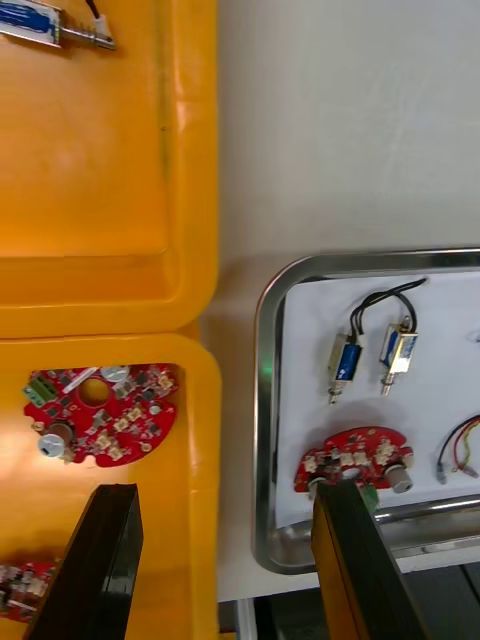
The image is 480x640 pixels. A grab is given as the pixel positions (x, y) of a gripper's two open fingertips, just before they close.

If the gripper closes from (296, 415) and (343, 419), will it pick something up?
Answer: No

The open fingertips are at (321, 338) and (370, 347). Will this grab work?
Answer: Yes

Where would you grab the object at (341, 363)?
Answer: [[313, 363], [361, 369]]

